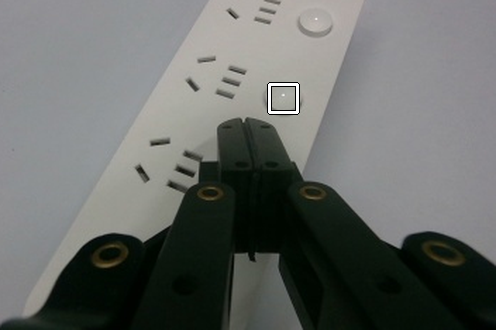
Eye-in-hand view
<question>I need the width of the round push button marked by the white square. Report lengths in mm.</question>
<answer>Best guess: 15mm.</answer>
